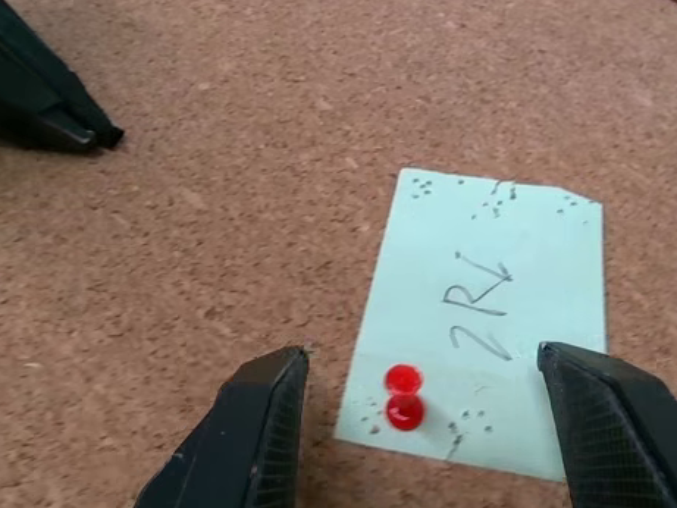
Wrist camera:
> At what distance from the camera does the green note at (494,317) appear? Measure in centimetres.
Close to 12.4 centimeters.
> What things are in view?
pale note, red pushpin, cork board, black gripper parts
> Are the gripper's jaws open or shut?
open
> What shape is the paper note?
roughly rectangular
